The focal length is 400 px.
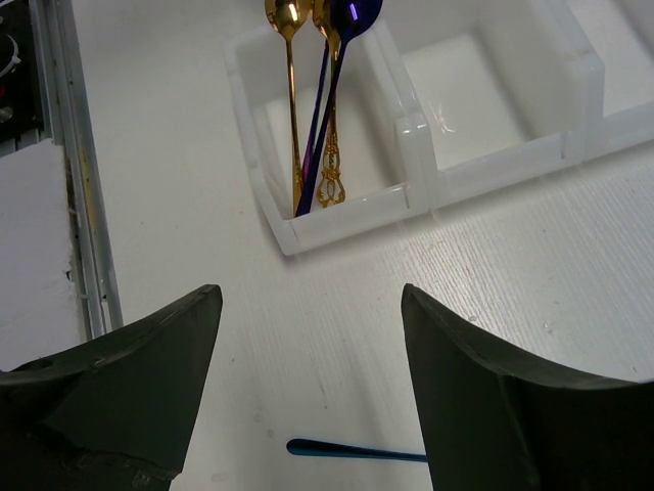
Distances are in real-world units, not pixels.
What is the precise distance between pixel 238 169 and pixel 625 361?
13.89 inches

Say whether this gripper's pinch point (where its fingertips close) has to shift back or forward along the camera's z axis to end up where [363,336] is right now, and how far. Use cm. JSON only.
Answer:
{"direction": "forward", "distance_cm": 17.1}

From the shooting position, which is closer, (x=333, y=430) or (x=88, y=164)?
(x=333, y=430)

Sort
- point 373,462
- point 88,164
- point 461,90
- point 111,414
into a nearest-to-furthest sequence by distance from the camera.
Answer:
point 111,414
point 373,462
point 461,90
point 88,164

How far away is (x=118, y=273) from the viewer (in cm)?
37.6

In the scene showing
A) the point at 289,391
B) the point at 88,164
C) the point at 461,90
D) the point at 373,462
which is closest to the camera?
the point at 373,462

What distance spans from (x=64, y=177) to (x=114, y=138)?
0.066m

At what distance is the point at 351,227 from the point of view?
0.315m

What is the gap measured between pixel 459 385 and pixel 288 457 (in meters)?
0.258

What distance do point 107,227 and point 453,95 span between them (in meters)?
0.355

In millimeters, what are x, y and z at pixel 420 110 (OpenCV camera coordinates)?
(65, -98, 280)

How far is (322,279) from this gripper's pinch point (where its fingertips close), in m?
0.190

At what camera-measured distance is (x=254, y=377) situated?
1.068ft

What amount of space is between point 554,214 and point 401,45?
8.14 inches

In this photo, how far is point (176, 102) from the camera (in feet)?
1.385

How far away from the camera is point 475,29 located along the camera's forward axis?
37.4cm

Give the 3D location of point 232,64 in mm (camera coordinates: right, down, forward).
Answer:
(-77, -151, 322)

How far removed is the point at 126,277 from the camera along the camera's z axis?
0.373 metres

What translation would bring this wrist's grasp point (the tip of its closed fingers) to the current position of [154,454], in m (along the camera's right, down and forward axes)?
(-0.035, 0.032, -0.055)

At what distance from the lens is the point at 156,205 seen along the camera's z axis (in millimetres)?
390

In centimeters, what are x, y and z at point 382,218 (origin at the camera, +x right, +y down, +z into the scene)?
(4.3, -2.6, 31.4)

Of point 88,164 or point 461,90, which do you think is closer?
point 461,90

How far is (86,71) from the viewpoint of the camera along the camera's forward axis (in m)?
0.460

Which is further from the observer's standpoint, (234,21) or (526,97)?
(234,21)

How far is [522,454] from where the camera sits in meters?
0.063

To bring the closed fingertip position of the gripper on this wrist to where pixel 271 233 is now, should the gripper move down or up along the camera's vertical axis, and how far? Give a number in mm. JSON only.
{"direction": "up", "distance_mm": 32}

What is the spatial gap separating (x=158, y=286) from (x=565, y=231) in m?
0.350
